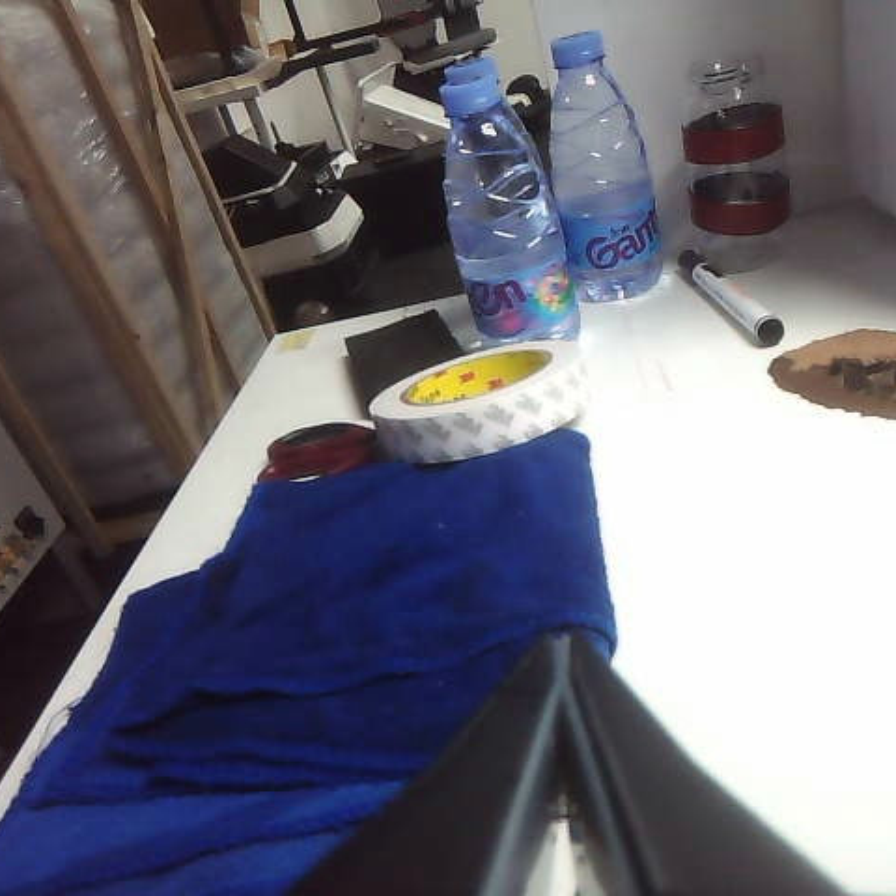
Estimate depth: the marker. -> Maybe 0.471m.
Length of the jar? -> It's about 0.135m long.
Where along the depth axis is the jar, counting from the camera? -> Estimated at 0.560m.
